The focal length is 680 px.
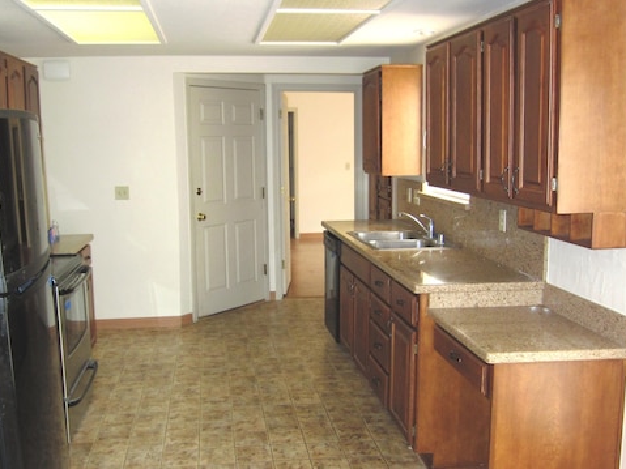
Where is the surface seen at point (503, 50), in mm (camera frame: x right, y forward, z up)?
(745, 2708, 721)

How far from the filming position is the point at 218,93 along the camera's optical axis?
5.70 metres

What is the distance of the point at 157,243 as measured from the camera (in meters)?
5.51

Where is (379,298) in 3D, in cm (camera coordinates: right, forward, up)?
(36, 370, -34)

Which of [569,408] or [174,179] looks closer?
[569,408]

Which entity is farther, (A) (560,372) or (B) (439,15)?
(B) (439,15)

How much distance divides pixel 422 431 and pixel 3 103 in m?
2.75

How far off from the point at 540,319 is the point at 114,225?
3.67m

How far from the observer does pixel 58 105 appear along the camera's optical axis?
5238 mm

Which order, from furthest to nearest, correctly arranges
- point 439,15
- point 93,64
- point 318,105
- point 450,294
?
point 318,105 → point 93,64 → point 439,15 → point 450,294

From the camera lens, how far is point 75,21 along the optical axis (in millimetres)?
3843

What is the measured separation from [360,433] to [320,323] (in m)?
2.14

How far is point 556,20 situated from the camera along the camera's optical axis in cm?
232

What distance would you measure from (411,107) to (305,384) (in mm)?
1932

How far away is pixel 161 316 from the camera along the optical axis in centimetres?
561

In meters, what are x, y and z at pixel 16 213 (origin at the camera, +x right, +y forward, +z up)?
(-0.97, 2.21, 0.07)

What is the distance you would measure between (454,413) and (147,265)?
125 inches

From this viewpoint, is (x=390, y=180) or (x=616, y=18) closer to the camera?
(x=616, y=18)

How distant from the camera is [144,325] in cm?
557

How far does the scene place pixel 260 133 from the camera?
614 cm

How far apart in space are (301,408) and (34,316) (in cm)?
189

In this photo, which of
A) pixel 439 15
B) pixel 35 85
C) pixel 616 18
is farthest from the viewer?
pixel 35 85

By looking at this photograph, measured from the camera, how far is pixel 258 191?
6.20 metres
